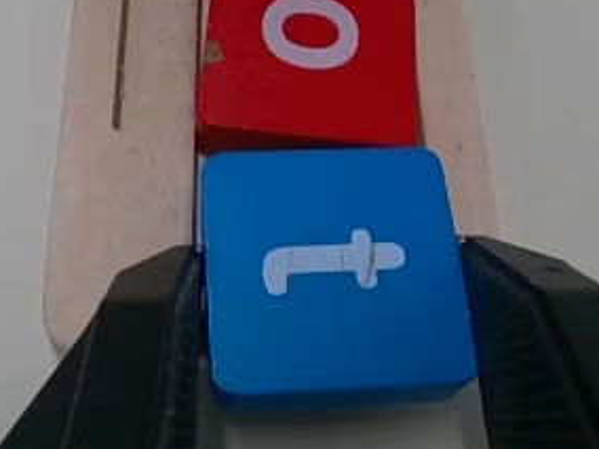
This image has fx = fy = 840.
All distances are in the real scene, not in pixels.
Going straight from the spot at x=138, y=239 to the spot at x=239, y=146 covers 0.019 m.
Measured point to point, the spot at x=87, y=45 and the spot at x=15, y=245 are 0.033 m apart.
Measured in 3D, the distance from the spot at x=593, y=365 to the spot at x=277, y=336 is 0.034 m.
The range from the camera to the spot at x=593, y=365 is 0.072 m.
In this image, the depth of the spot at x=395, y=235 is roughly 0.099 m.
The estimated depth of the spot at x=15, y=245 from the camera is 0.117 m.
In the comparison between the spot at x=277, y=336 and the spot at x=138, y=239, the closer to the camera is the spot at x=277, y=336.
